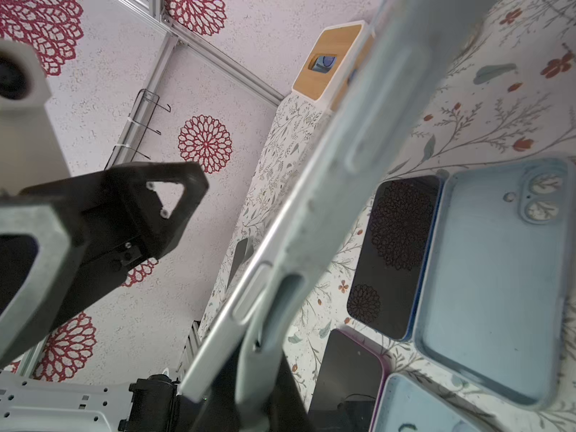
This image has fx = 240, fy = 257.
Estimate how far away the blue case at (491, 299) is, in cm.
16.4
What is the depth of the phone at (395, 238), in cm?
22.8
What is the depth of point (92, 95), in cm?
64.7
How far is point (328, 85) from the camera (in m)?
0.384
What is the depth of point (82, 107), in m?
0.640
